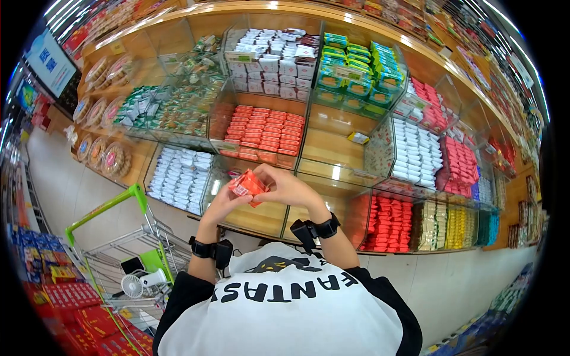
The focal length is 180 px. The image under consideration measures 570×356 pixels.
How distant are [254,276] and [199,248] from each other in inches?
6.31

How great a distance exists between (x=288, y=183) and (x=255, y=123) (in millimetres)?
408

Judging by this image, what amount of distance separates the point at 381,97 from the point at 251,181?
515mm

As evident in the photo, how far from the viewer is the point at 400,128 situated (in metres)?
0.53

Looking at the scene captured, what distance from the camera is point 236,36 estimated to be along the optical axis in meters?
0.55

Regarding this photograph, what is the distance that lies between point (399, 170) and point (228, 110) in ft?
2.10

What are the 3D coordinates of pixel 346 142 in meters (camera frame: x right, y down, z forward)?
(0.310, -0.120, 0.760)

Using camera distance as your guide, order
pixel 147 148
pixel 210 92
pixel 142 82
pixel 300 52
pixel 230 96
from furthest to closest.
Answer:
pixel 147 148
pixel 142 82
pixel 230 96
pixel 210 92
pixel 300 52

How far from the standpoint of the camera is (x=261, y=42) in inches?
20.81

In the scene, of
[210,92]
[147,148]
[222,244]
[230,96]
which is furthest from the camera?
[147,148]

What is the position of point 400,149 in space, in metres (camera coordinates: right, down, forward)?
(0.416, -0.068, 0.506)

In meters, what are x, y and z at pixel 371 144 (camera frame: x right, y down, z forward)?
(0.392, -0.100, 0.669)

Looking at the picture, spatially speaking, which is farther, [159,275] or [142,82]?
[142,82]

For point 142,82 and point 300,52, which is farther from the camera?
point 142,82

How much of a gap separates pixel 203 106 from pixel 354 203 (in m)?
0.70

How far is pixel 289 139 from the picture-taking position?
0.67 metres

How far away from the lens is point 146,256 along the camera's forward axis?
0.55m

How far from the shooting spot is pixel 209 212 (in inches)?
13.79

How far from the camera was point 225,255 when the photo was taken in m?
0.35

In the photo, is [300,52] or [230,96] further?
[230,96]

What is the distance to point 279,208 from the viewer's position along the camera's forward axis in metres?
0.78

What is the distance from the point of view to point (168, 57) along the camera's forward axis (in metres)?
0.49

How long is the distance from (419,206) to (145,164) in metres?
1.42
